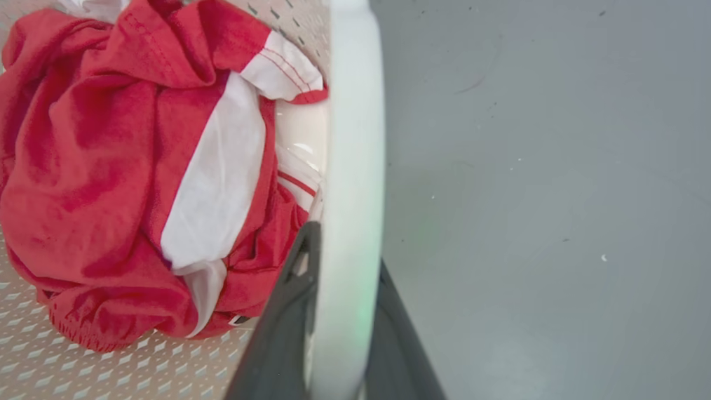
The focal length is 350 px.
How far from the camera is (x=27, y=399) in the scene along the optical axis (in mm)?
164

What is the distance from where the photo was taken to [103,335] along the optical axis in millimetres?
184

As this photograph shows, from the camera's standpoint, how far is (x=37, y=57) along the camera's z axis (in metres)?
0.183

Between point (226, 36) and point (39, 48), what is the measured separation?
0.109m

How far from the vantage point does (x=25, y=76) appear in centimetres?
18.4

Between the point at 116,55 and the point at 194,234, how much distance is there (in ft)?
0.346

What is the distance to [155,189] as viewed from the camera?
0.608 feet

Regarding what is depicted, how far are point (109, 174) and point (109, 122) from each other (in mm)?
30

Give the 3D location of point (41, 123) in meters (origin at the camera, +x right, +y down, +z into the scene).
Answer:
(-0.178, -0.044, 0.180)

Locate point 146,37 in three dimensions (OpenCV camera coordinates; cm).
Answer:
(-11.1, -8.7, 17.6)

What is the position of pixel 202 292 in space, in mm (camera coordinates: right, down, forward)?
(-90, 54, 196)

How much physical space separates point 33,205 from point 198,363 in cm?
13.2

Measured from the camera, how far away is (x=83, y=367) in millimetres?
185

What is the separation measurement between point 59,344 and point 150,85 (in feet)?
0.547

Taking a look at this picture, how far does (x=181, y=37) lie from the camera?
18.3 cm

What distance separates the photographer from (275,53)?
0.648 ft

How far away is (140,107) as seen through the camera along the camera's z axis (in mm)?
186

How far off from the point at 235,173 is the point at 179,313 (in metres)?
0.087
